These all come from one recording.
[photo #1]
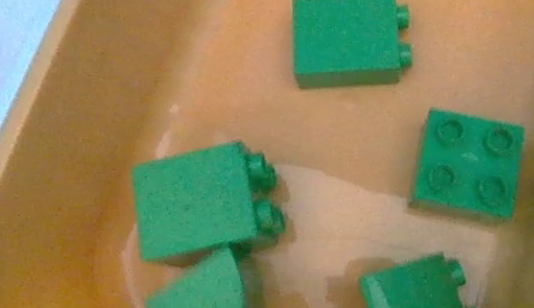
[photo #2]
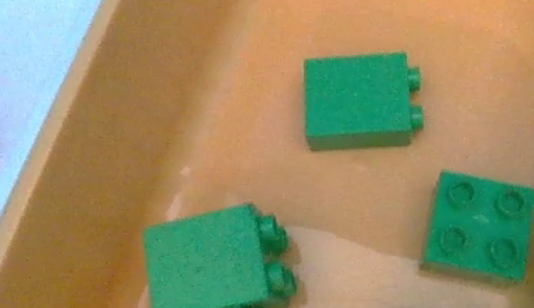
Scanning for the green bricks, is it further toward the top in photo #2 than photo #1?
No
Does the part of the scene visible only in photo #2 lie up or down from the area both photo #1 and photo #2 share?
Up
